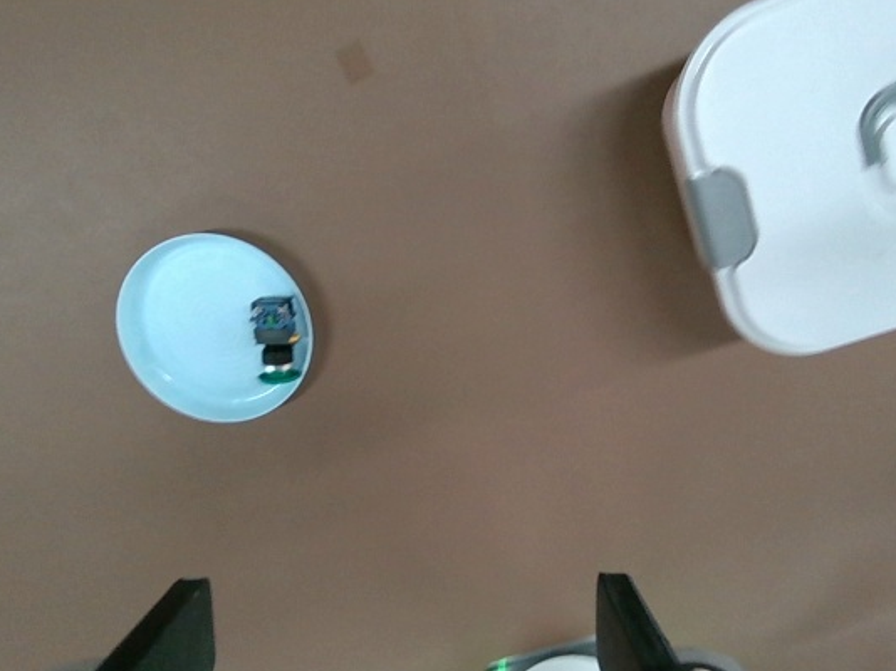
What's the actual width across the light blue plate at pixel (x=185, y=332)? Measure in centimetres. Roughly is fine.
Roughly 19cm.

